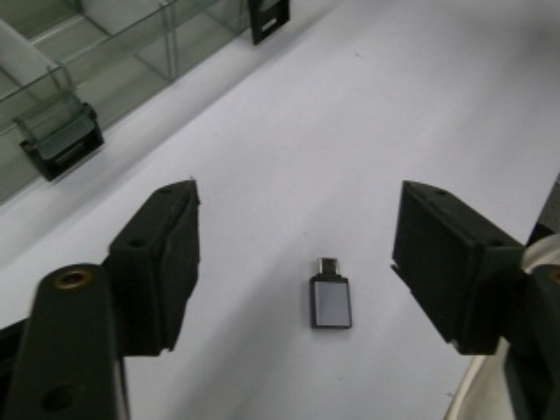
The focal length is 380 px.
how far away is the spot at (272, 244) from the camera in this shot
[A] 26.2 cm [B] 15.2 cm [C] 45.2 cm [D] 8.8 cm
[B]
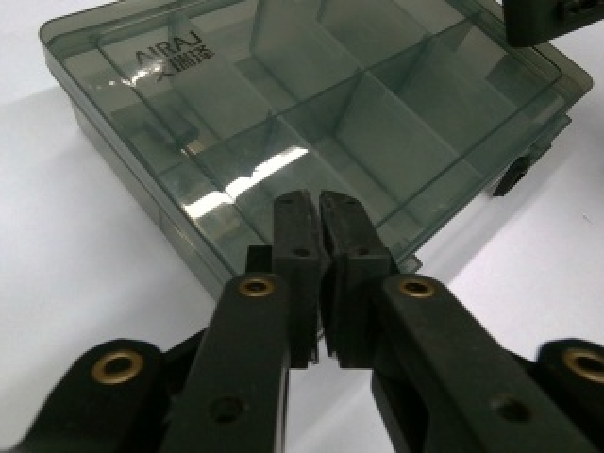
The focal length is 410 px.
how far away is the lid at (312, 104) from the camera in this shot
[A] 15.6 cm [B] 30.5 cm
[A]
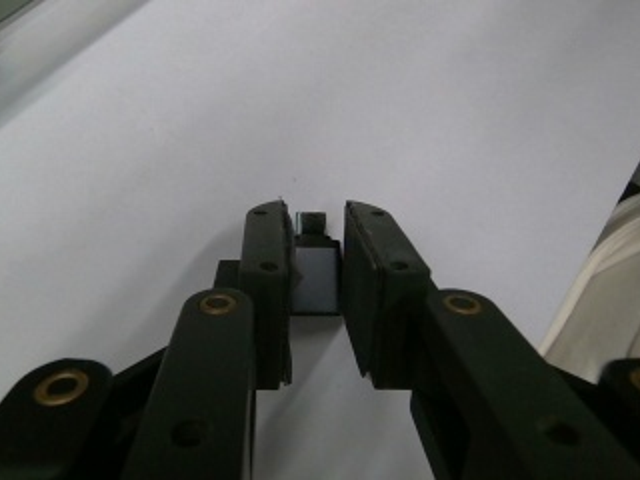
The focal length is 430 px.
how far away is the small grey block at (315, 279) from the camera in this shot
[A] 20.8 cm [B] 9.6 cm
[B]
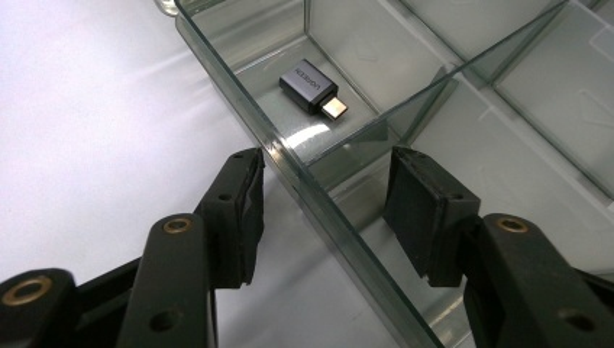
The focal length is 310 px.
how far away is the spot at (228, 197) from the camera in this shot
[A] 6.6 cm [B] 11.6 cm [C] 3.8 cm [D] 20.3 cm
[A]
